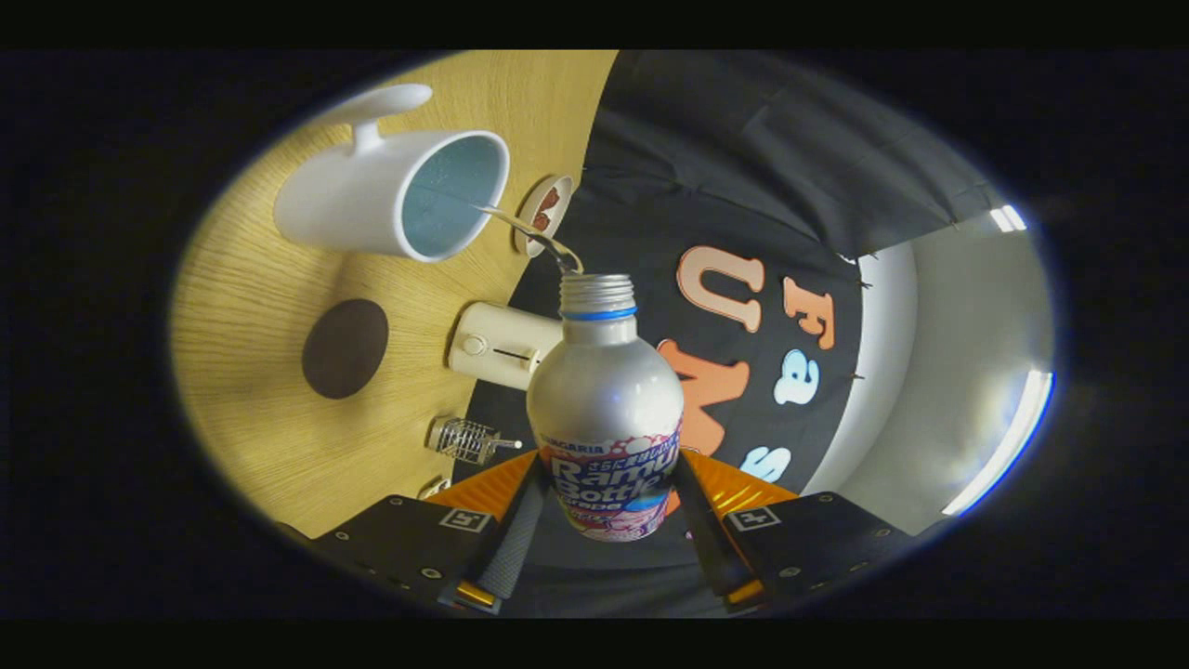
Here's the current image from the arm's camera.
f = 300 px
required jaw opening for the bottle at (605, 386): 61 mm
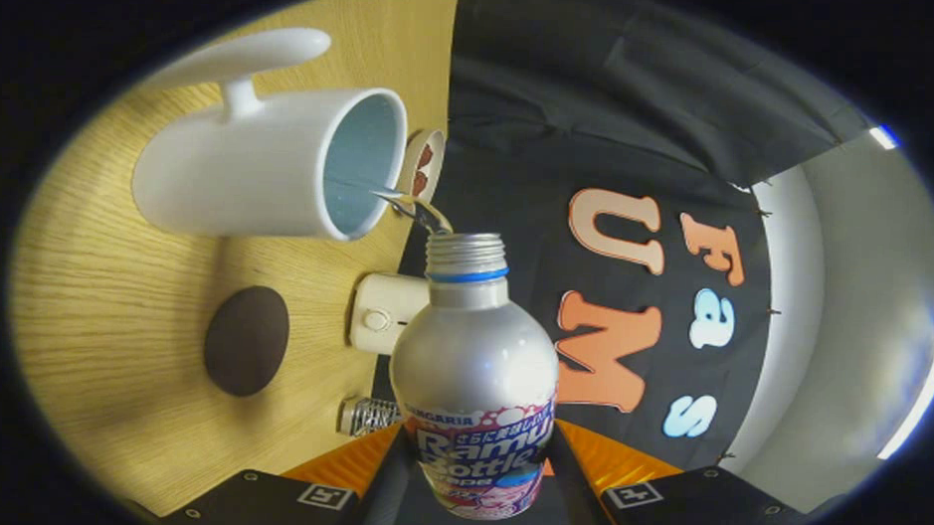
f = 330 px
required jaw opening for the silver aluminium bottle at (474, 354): 61 mm
